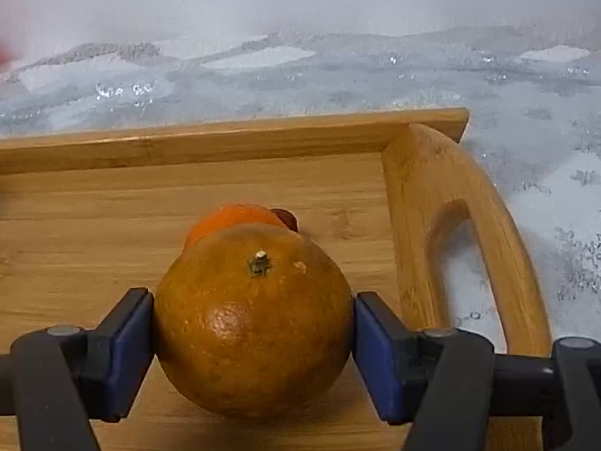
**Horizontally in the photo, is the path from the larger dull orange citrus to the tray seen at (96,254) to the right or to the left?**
Left.

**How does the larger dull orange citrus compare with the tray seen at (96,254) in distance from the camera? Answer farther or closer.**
Closer.

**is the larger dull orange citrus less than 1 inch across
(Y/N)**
N.

